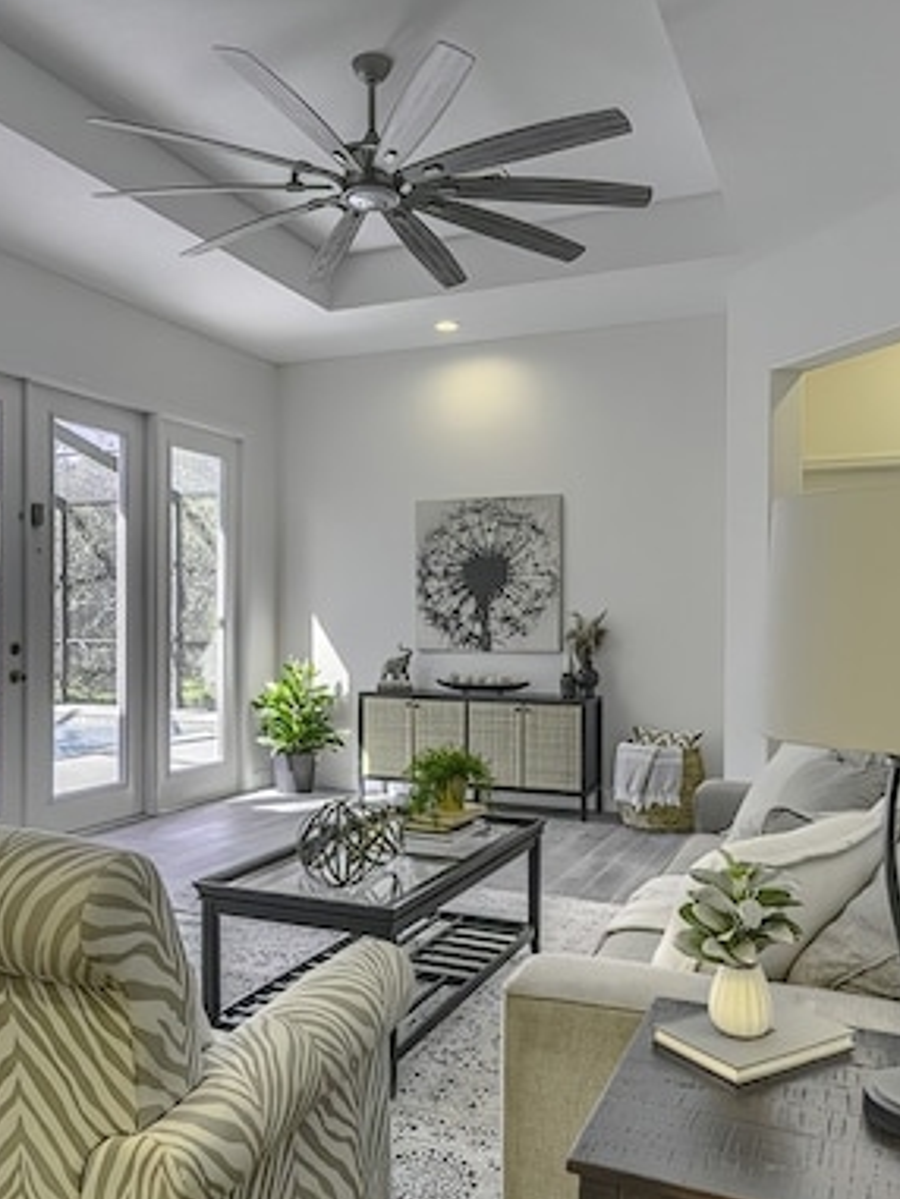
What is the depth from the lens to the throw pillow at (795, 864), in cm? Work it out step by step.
Edges: (651, 961), (883, 801)
True size parallel to the image plane ≈ 47.0 cm
Apparent size = √((883 − 651)² + (961 − 801)²) = 282 px
Focal length ≈ 1060 px
Depth = focal length × true size ÷ apparent size = 1060 × 47.0 ÷ 282 = 176.7 cm
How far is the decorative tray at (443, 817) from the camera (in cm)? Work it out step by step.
Edges: (403, 826), (483, 815)
True size parallel to the image plane ≈ 26.0 cm
Apparent size = √((483 − 403)² + (826 − 815)²) = 81 px
Depth = focal length × true size ÷ apparent size = 1060 × 26.0 ÷ 81 = 340.2 cm
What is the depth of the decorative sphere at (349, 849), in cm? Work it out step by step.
Edges: (296, 845), (402, 844)
True size parallel to the image plane ≈ 29.2 cm
Apparent size = √((402 − 296)² + (845 − 844)²) = 106 px
Depth = focal length × true size ÷ apparent size = 1060 × 29.2 ÷ 106 = 292.0 cm
